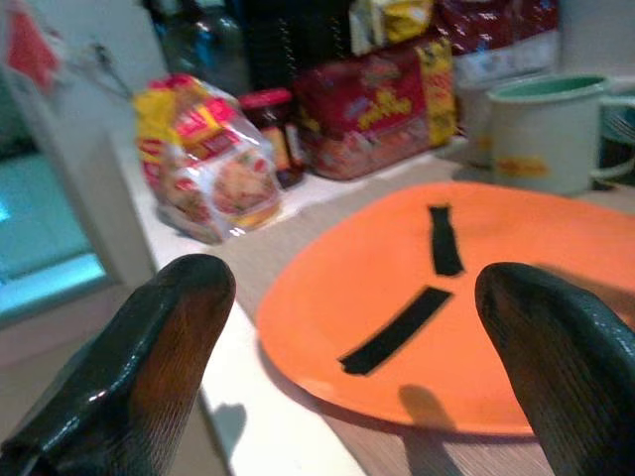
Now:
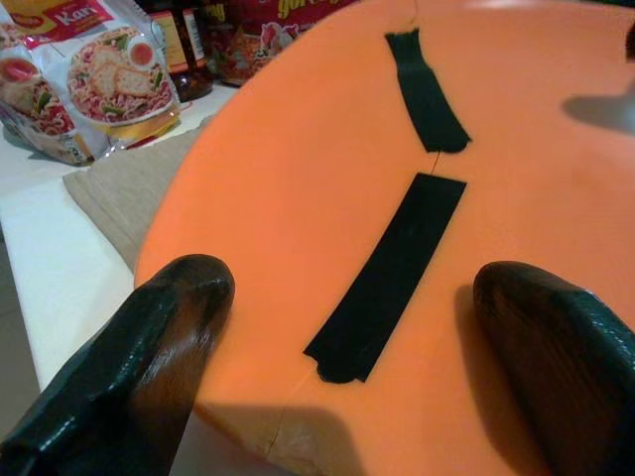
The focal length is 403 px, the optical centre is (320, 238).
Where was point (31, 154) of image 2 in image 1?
[178, 233]
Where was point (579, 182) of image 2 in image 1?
hidden
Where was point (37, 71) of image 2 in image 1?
[195, 185]
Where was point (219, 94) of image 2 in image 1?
[311, 186]
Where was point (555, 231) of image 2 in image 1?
hidden
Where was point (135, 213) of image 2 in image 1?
[254, 284]
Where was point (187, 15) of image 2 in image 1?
[287, 126]
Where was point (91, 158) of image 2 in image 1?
[221, 239]
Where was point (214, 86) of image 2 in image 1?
[306, 175]
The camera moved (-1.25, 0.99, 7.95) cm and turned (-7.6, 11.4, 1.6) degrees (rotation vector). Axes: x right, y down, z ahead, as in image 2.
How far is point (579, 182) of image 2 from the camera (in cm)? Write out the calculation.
Match in image 1: hidden, so can't triangulate
Estimated depth ~ 12.6 cm
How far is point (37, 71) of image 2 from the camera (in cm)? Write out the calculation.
Match in image 1: (195, 185)
Lens distortion: small
Corrected for the turn = (195, 185) rotated by (7.6, -11.4, -1.6) degrees = (92, 127)
Shift in y = 127 - 71 = 56 px
Pixels from centre = 127 - 238 = -111 px
Depth = (focal length * move down - pixels from centre * move ahead) / shift = (403 * 0.99 - (-111) * 7.95) / 56 = (398.97 - (-882.45)) / 56 = 1281.42 / 56 = 22.9 cm
